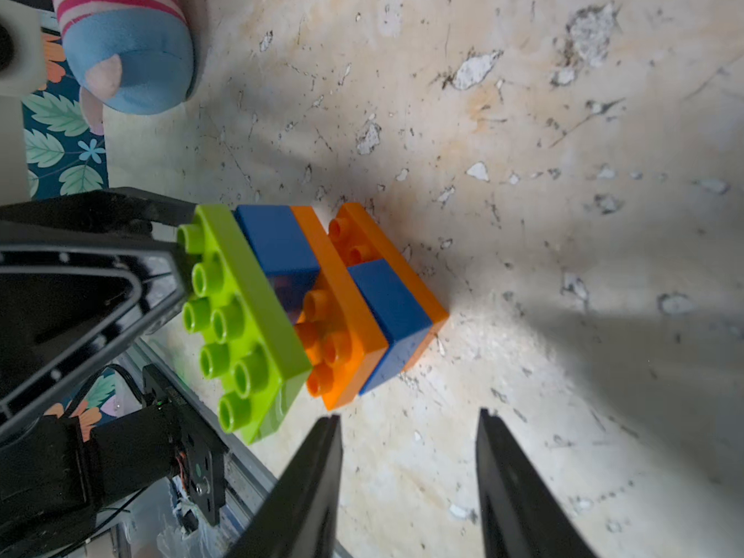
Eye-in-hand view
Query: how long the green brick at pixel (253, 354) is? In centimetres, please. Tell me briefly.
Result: I make the green brick at pixel (253, 354) about 6 centimeters.
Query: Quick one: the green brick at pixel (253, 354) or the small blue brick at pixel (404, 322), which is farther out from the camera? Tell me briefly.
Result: The small blue brick is the farther one.
